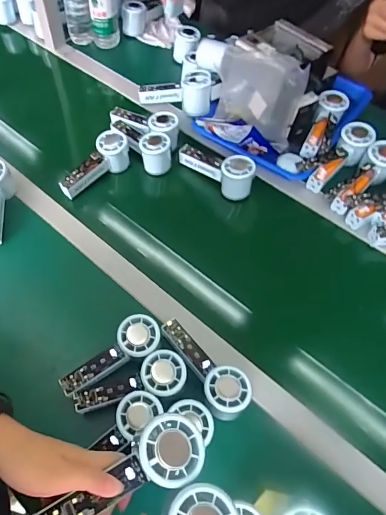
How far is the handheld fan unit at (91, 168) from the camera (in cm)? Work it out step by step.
Edge pixels: (125, 135), (70, 200)
Real size ≈ 16.0 cm
Size in the image = √((125 - 70)² + (200 - 135)²) = 85 px
Focal length ≈ 370 px
Distance = focal length × real size / size in the image = 370 × 16.0 / 85 = 69.6 cm
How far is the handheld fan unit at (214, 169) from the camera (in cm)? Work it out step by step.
Edge pixels: (178, 161), (255, 176)
Real size ≈ 14.3 cm
Size in the image = √((255 - 178)² + (176 - 161)²) = 78 px
Distance = focal length × real size / size in the image = 370 × 14.3 / 78 = 67.8 cm
